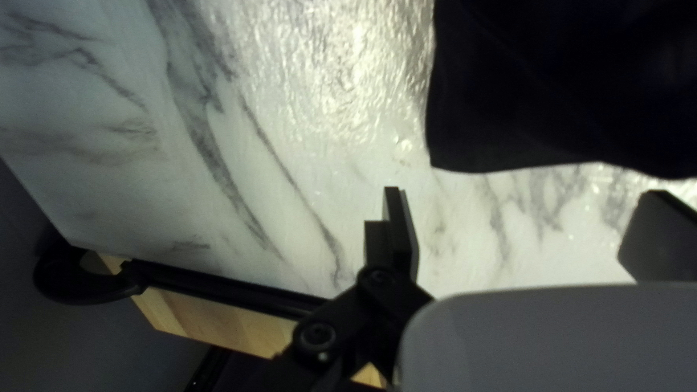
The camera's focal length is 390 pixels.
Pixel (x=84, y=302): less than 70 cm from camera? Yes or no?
yes
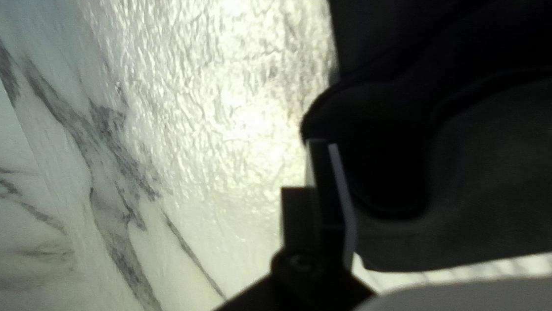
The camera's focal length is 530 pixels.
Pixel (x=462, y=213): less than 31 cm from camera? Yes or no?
yes
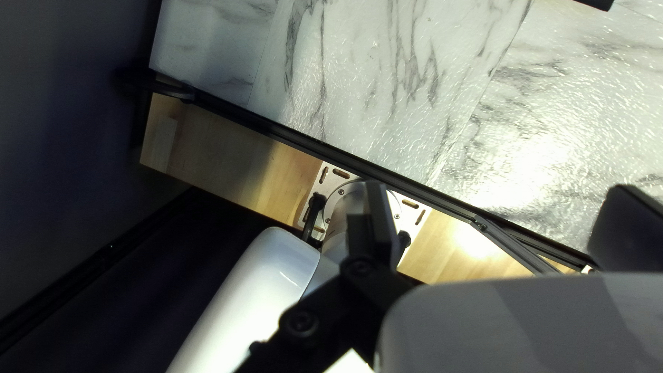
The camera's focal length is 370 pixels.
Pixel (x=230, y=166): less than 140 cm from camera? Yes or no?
yes
